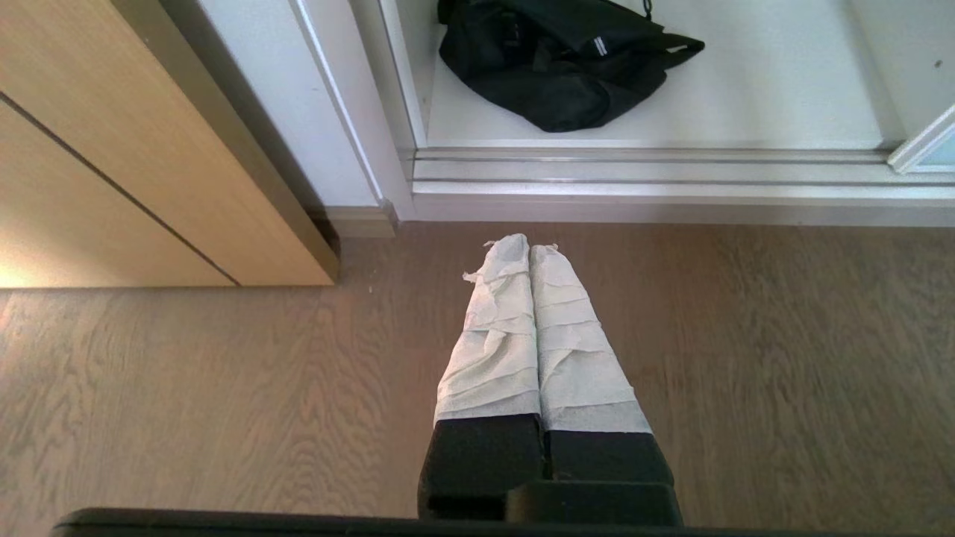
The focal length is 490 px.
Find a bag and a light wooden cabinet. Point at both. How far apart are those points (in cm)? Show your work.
Bag: pixel (559, 59), depth ≈ 72.2 cm
Light wooden cabinet: pixel (111, 148), depth ≈ 44.1 cm
Gap in the image plane ≈ 50.4 cm
Depth gap = 72.2 - 44.1 = 28.1 cm
Total distance = sqrt(gap in the image plane^2 + depth gap^2) = sqrt(50.4^2 + 28.1^2) = 57.7 cm
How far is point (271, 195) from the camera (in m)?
0.527
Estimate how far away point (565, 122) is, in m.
0.734
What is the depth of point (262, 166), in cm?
50.4
